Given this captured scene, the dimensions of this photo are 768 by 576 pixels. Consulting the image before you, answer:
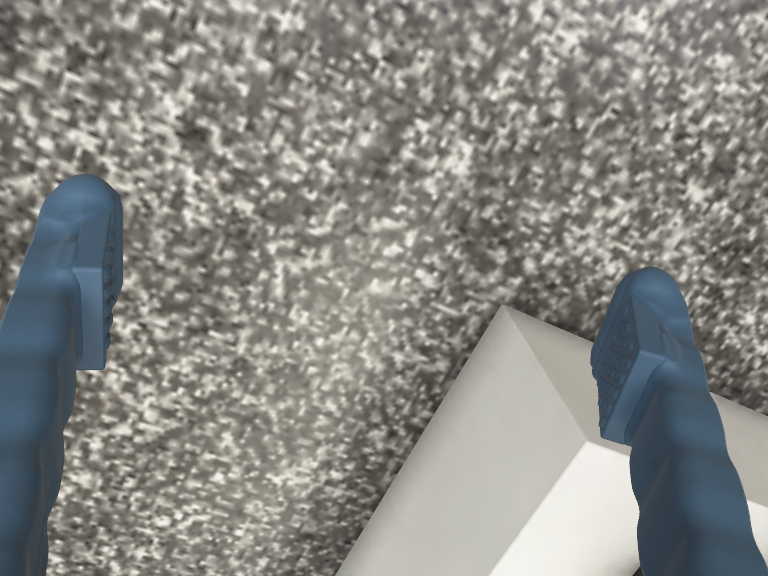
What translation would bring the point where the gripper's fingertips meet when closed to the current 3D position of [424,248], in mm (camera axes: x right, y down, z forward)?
(31, -24, 285)

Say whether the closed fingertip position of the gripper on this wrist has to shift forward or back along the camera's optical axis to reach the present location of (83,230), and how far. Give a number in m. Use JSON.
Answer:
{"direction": "back", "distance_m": 0.033}

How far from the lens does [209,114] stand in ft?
1.34

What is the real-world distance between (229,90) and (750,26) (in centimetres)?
32.7

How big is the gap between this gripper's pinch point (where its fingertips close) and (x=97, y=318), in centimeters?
6.9

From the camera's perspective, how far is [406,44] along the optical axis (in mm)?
404

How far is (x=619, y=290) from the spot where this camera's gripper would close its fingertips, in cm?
6.4

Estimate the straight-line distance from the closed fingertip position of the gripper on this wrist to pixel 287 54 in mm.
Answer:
265

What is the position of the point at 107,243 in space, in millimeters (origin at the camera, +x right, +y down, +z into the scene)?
(-59, -9, 143)

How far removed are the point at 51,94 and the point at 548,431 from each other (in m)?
0.35

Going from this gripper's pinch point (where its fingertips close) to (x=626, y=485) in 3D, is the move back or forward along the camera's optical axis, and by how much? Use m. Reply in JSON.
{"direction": "forward", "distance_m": 0.184}

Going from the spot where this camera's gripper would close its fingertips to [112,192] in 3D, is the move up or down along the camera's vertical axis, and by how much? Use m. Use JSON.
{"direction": "up", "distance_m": 0.019}

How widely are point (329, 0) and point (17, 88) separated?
187 millimetres

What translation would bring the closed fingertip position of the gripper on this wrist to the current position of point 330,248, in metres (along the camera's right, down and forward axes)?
(-0.033, -0.023, 0.277)

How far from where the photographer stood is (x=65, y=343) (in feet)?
0.38

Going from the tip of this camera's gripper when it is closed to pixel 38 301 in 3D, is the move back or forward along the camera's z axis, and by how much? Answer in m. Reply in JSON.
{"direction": "back", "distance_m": 0.056}

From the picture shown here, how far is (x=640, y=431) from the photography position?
0.465 ft

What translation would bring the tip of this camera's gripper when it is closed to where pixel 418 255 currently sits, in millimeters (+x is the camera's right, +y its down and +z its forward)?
(27, -19, 287)

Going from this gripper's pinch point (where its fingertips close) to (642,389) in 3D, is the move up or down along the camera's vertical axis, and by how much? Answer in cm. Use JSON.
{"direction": "down", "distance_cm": 2.5}

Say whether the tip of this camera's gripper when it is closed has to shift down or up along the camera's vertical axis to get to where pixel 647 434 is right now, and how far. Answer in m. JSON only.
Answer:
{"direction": "down", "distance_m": 0.033}
